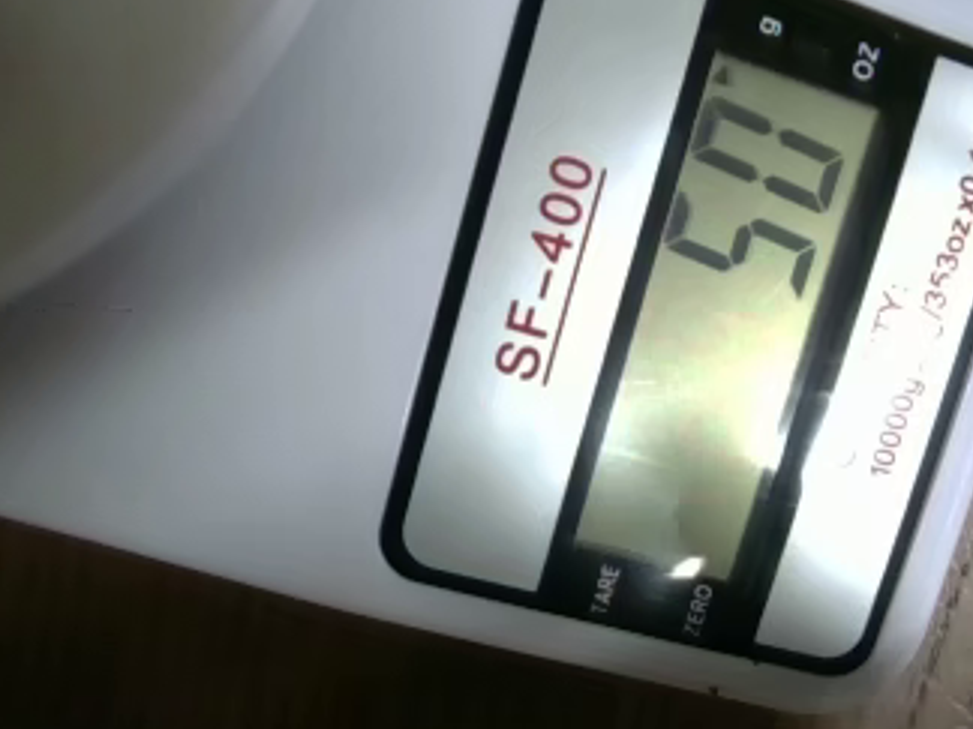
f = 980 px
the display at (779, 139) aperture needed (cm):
1.8
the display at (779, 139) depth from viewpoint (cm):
9.9
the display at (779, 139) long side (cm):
5.2
